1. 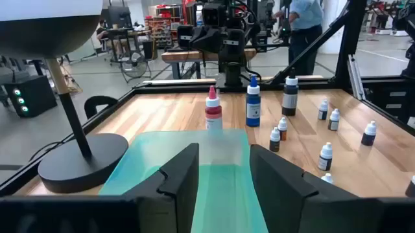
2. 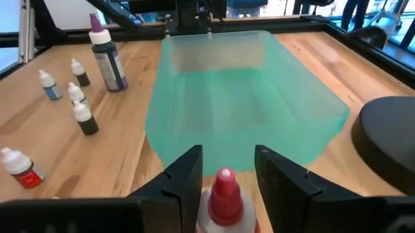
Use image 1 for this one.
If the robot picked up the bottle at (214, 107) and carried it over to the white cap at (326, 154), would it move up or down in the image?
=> down
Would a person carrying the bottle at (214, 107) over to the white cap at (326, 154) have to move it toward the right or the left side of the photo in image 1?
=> right
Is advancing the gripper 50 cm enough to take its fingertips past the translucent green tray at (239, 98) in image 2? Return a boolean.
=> true
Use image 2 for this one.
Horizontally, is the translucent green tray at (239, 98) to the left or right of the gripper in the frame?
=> right
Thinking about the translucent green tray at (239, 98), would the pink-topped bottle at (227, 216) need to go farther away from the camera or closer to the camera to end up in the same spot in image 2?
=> farther
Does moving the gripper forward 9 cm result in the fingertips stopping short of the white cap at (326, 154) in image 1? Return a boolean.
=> true
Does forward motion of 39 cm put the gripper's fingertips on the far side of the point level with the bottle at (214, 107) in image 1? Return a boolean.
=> true
